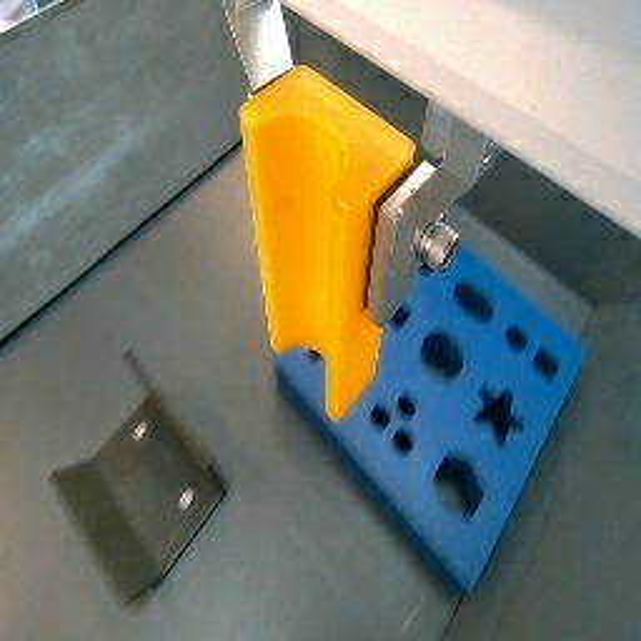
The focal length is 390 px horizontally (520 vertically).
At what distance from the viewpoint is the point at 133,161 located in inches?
20.17

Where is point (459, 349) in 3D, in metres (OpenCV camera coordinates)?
(0.149, 0.022, 0.397)

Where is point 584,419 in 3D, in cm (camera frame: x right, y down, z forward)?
(27.0, 7.4, 38.5)

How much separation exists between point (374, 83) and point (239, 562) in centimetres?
49.5

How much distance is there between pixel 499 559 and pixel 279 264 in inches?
12.27

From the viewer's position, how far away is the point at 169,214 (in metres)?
0.535

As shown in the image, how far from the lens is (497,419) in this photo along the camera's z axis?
0.370m

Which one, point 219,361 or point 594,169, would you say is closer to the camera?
point 594,169

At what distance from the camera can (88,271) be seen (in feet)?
1.623

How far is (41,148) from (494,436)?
1.815ft

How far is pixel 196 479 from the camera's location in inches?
15.09

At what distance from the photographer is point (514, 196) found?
1.595ft

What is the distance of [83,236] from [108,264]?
37 mm

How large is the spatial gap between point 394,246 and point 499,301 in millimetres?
358

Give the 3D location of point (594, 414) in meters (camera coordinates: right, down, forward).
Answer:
(0.277, 0.069, 0.380)

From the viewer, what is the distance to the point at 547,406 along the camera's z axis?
0.370 metres

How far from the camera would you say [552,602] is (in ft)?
0.977

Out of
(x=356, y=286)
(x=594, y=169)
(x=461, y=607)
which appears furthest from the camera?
(x=461, y=607)

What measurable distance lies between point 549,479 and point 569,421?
5.9 centimetres

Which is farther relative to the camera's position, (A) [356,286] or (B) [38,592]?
(B) [38,592]

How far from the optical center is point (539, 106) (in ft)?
0.217

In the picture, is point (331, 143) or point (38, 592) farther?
point (38, 592)

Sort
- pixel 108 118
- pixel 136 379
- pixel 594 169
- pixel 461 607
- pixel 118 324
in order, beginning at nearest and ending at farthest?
pixel 594 169 < pixel 461 607 < pixel 136 379 < pixel 118 324 < pixel 108 118
